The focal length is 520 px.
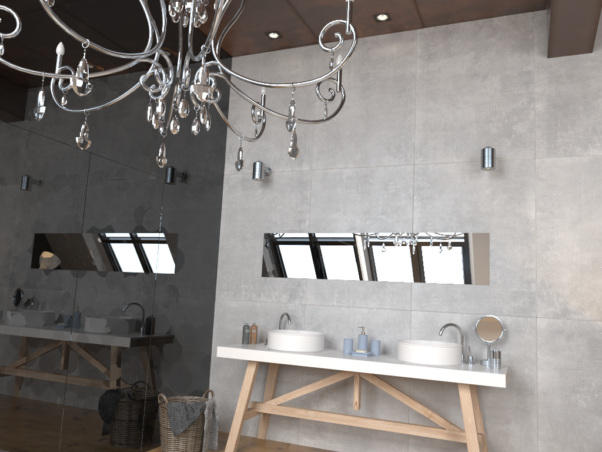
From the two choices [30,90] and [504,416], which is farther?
[504,416]

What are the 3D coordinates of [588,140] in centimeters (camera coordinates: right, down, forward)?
(200, -60, 363)

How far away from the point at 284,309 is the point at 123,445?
1.55 meters

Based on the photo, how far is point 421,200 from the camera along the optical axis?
13.2ft

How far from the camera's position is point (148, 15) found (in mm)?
2151

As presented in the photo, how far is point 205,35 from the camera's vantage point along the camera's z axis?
4.51 metres

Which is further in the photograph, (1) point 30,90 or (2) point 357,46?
(2) point 357,46

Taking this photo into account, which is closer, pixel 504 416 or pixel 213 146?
pixel 504 416

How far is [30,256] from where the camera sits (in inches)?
114

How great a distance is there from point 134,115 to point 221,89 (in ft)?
4.09

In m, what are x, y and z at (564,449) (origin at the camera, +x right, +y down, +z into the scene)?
(1.73, 1.47, 3.43)

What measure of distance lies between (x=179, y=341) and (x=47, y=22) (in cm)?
243

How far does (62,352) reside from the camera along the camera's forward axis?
3088 millimetres

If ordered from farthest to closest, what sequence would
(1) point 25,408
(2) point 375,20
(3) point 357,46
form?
(3) point 357,46 → (2) point 375,20 → (1) point 25,408

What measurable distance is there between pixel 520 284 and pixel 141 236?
107 inches

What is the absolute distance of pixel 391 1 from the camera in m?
3.86

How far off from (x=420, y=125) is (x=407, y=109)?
176mm

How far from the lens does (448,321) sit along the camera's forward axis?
151 inches

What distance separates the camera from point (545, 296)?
11.8ft

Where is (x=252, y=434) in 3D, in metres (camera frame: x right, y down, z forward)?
(-0.40, 1.72, 4.30)

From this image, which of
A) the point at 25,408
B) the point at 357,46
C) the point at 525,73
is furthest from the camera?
the point at 357,46

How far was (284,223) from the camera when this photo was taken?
14.6 feet

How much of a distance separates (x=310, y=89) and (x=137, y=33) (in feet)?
4.95
